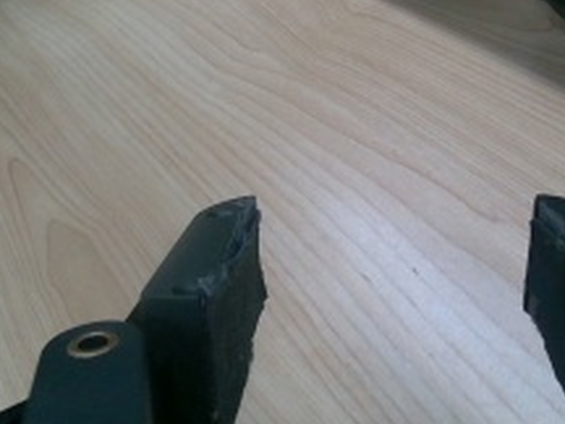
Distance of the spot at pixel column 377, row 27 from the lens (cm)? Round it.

~28cm.

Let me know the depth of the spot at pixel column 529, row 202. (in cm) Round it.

~20cm.

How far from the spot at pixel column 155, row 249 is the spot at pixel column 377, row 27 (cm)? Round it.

~15cm.

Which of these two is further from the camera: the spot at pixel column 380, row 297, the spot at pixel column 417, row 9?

The spot at pixel column 417, row 9.

